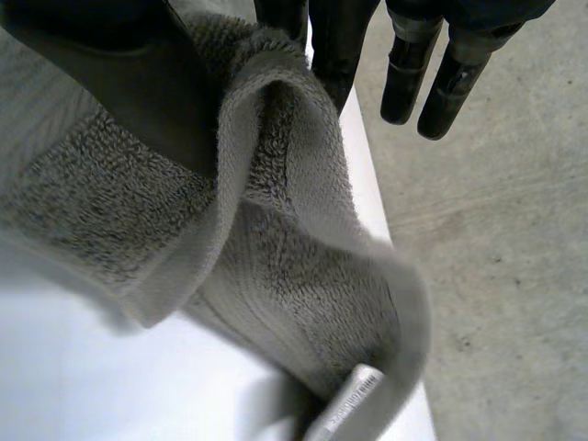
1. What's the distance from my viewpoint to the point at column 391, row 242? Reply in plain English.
0.638 meters.
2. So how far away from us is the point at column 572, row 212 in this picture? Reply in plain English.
0.507 meters or so.
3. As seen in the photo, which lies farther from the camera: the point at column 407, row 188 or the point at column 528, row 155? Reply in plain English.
The point at column 407, row 188.
